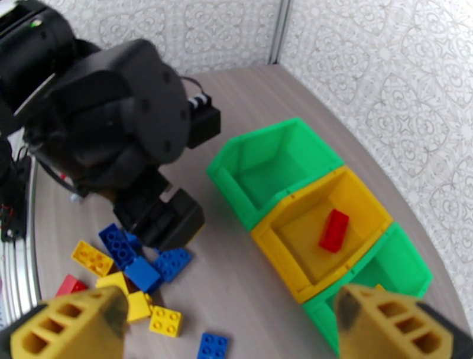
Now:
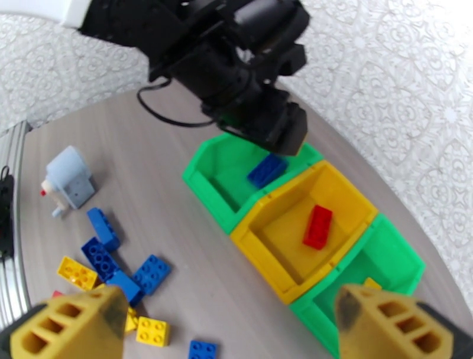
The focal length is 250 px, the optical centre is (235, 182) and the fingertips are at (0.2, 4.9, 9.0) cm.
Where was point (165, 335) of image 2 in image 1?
[178, 326]
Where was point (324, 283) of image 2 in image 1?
[338, 284]
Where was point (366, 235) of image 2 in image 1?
[380, 242]
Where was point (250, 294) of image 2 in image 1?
[265, 291]
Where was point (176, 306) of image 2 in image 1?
[191, 297]
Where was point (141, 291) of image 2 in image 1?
[160, 279]
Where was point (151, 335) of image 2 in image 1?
[165, 325]
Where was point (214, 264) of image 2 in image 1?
[232, 258]
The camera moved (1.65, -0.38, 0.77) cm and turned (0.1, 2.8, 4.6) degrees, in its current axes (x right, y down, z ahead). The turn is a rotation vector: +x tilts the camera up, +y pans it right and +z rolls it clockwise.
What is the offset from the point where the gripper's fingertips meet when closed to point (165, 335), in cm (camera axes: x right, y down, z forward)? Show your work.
In image 1: (178, 326)
Lens distortion: too large to triangulate
Depth ≈ 23.3 cm
Right of the camera ≈ -8.0 cm
Down from the camera ≈ 17.6 cm
Offset = (right, down, depth) - fingertips = (-8.0, 17.6, 23.3) - (0.2, 4.9, 9.0) = (-8.2, 12.7, 14.3) cm
Is that point where the fingertips would close? no
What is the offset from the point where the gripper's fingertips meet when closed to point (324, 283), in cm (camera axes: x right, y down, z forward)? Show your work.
In image 1: (338, 284)
Lens distortion: small
Without the rotation = (338, 284) rotated by (-0.1, -2.8, -4.6) degrees = (332, 275)
Disparity in x = 332 - 324 = 8 px, too small to triangulate
Depth ≈ 25.1 cm
Right of the camera ≈ 10.2 cm
Down from the camera ≈ 11.5 cm
Offset = (right, down, depth) - fingertips = (10.2, 11.5, 25.1) - (0.2, 4.9, 9.0) = (10.0, 6.6, 16.1) cm
Is that point where the fingertips would close? no
